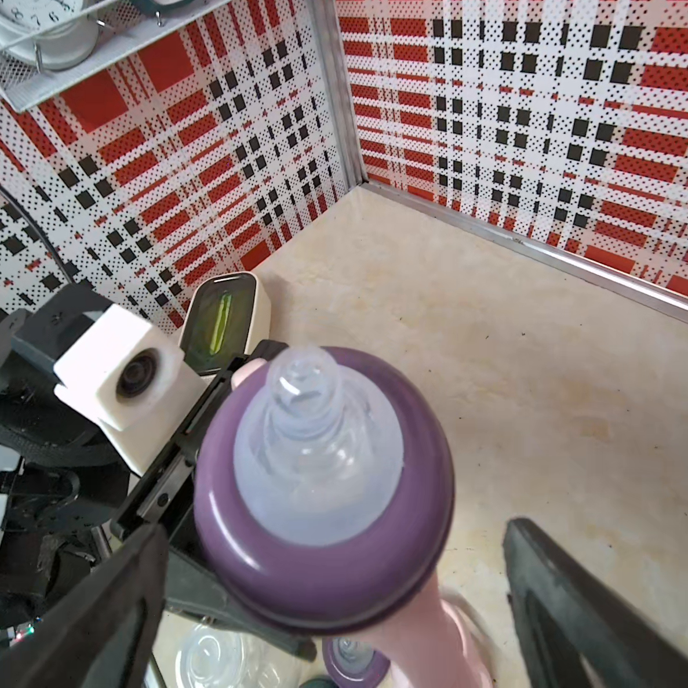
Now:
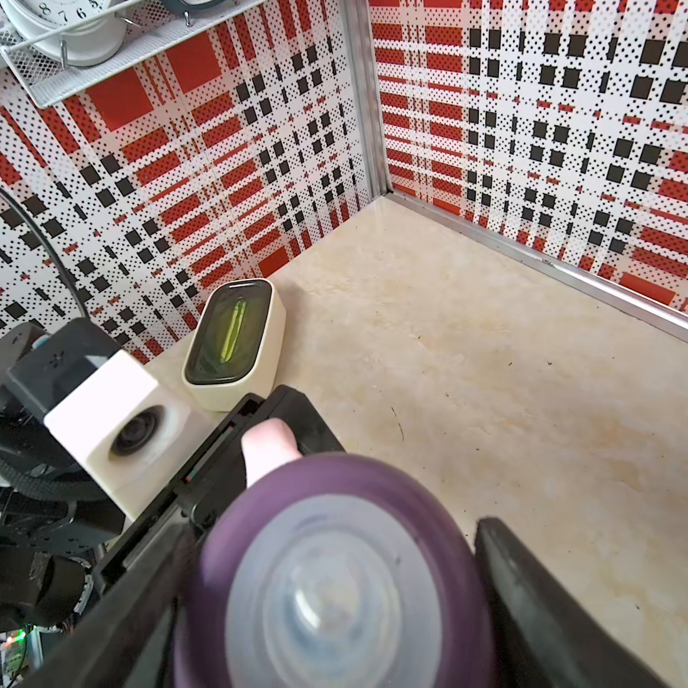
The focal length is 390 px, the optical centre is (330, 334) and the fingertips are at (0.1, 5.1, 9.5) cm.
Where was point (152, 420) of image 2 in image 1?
[150, 365]
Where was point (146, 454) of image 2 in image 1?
[148, 396]
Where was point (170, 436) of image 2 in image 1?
[168, 380]
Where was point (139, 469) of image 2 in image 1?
[143, 409]
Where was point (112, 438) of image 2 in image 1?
[117, 376]
